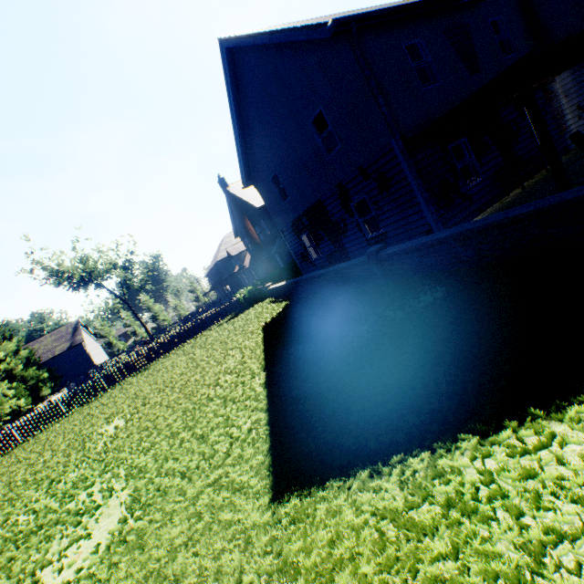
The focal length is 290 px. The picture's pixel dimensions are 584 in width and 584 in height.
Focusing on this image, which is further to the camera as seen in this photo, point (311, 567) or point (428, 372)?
point (428, 372)

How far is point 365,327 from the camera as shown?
6051mm

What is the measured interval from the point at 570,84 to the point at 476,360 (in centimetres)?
1616

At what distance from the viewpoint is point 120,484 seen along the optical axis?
5.12 meters

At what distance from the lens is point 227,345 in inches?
478

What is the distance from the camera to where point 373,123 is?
9.10 m

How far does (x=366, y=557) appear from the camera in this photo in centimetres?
198

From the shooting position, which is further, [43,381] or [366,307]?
[43,381]

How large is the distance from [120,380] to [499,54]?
2666 centimetres

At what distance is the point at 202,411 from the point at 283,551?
14.2 ft

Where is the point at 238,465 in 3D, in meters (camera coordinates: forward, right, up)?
(3.70, -0.68, -2.20)

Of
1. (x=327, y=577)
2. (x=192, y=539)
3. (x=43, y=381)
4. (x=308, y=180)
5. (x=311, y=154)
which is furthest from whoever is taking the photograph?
(x=43, y=381)

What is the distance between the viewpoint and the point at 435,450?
8.32ft

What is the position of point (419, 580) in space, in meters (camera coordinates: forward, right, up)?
(1.71, 0.75, -1.70)

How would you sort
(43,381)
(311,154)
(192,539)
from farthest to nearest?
(43,381), (311,154), (192,539)

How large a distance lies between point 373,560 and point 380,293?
611 cm

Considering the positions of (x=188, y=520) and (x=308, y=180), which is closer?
(x=188, y=520)

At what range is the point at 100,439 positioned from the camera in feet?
27.8

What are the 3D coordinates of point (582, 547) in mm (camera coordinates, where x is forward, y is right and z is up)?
(1543, 1536, -1353)

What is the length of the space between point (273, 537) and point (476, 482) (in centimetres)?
169

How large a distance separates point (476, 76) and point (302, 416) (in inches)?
524

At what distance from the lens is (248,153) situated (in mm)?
16453

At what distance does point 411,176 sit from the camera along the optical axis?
896 centimetres
